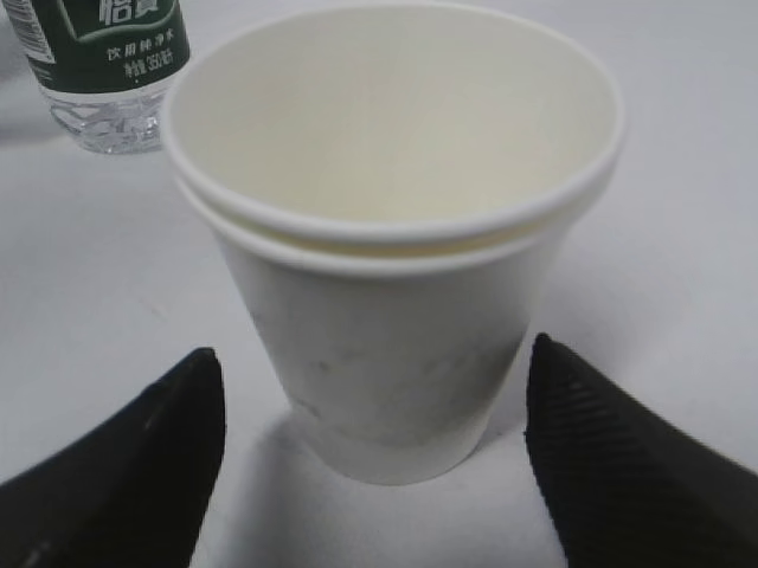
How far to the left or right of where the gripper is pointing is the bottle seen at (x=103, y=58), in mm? I'd say 92 mm to the left.
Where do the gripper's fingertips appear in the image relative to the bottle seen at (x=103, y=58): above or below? In the image, the gripper's fingertips are below the bottle seen at (x=103, y=58).
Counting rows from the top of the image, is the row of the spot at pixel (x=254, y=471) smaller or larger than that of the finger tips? The row number is larger for the spot at pixel (x=254, y=471).
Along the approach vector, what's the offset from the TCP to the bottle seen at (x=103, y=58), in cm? Looks like 11.8 cm.
